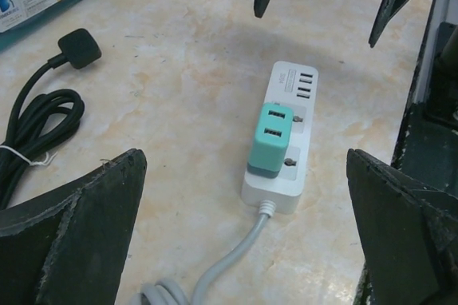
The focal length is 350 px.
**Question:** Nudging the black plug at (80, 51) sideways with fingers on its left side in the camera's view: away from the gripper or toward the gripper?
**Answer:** Toward the gripper

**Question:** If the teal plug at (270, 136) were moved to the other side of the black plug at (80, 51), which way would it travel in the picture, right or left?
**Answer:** Left

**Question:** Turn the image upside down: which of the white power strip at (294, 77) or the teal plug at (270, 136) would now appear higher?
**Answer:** The teal plug

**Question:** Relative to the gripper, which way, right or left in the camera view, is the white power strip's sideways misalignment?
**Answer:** Right

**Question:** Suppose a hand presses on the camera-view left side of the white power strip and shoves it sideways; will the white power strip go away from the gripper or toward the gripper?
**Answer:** Away from the gripper

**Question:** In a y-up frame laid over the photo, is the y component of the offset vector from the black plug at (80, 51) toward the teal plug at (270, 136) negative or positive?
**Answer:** Negative

